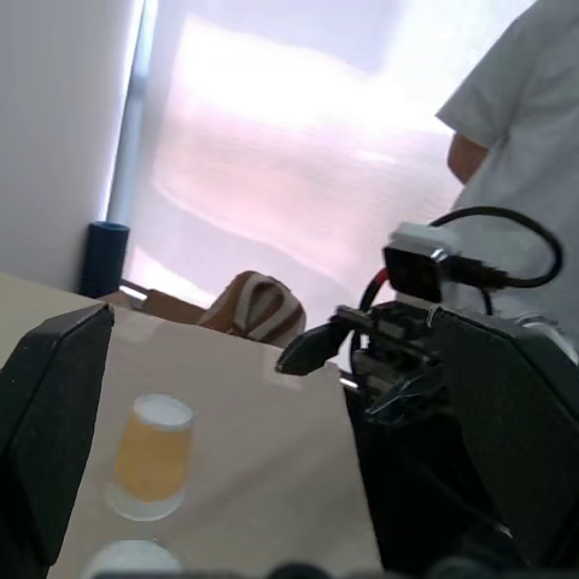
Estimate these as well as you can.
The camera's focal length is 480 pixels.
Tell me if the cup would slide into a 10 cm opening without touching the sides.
Yes.
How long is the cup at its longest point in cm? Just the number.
10.0
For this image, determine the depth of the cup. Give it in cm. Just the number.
37.6
